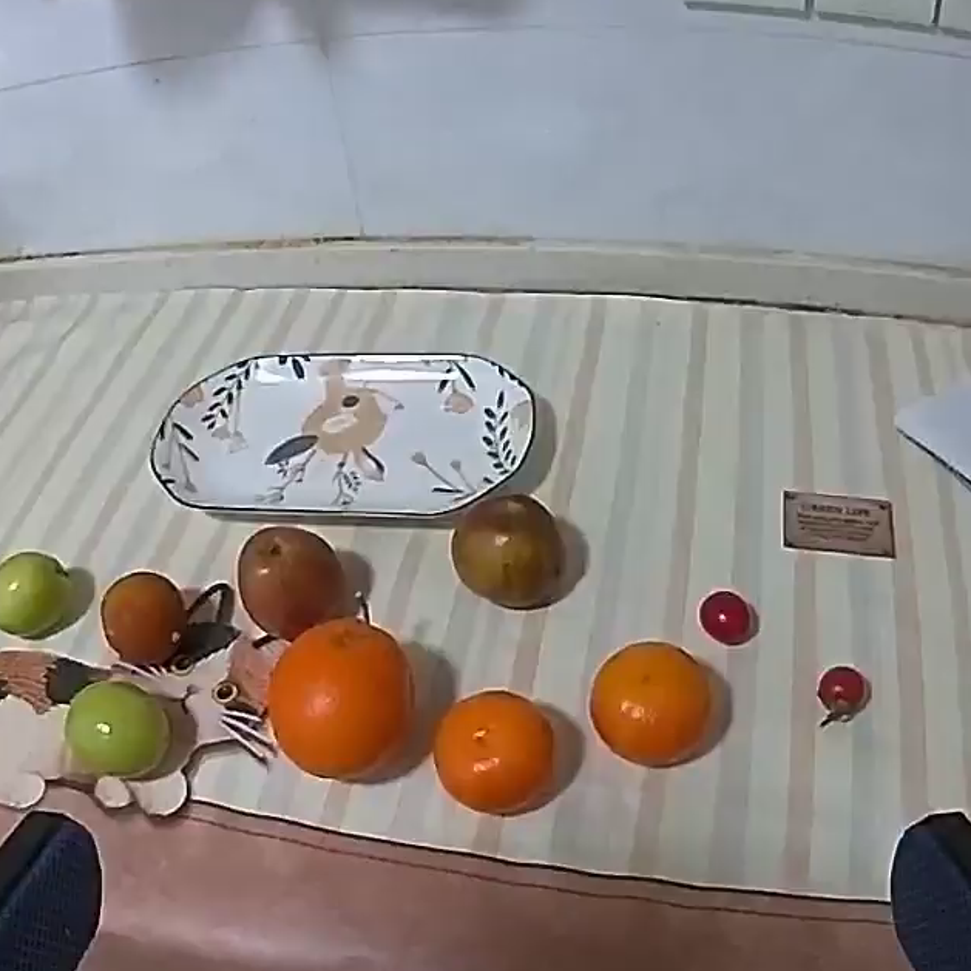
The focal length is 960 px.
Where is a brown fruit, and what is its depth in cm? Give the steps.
Pixel: (505, 553)
Edges: (453, 552), (564, 552)
Apparent span = 564 - 453 = 111 px
Physical span ~ 6.4 cm
Distance = focal length * physical span / apparent span = 960 * 6.4 / 111 = 55.4 cm
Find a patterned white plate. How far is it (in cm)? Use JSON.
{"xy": [274, 436], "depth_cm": 67.9}
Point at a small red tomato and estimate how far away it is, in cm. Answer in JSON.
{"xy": [729, 616], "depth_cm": 53.0}
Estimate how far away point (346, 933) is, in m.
0.45
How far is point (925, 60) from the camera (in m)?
0.55
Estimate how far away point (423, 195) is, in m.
0.73
